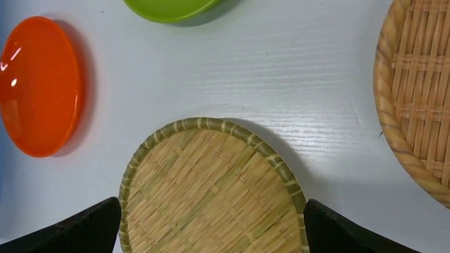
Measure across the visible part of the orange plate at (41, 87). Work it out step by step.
Actual size ≈ 14.8 cm
Edges: (40, 17), (40, 157)
Size in pixels = 157 − 17 = 140 px
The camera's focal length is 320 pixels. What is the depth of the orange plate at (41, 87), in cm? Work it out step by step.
Depth = focal length × actual size / size in pixels = 320 × 14.8 / 140 = 33.8 cm
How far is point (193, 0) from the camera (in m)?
0.245
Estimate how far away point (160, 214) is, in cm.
27.5
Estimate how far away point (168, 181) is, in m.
0.267
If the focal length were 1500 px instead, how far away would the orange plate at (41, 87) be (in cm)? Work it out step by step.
Depth = focal length × actual size / size in pixels = 1500 × 14.8 / 140 = 158.6 cm
